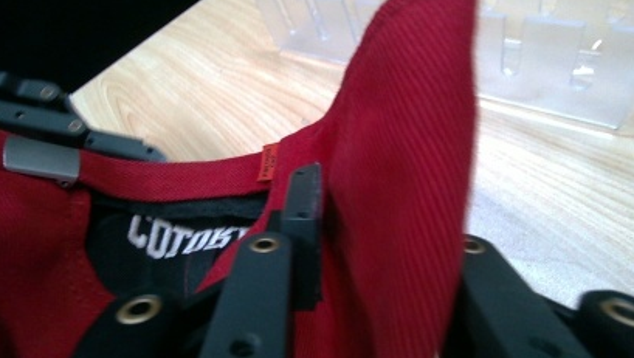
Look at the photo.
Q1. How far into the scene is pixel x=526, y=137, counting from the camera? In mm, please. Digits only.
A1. 218

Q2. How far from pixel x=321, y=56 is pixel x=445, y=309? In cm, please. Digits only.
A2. 29.9

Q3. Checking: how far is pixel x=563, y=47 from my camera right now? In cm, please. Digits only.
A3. 18.4

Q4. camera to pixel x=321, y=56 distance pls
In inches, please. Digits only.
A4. 12.8

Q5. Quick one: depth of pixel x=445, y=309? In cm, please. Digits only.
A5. 6.3

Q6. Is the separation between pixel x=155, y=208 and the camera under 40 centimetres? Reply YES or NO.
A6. YES

